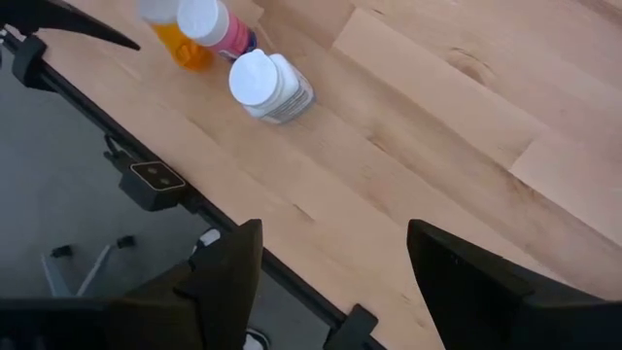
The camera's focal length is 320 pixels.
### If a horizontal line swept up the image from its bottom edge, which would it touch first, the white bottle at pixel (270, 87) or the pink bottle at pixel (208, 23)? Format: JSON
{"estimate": "the white bottle"}

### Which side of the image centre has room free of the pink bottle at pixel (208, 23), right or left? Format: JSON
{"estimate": "right"}

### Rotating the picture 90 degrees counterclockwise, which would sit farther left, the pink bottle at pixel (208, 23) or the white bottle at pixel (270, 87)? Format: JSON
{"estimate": "the pink bottle"}

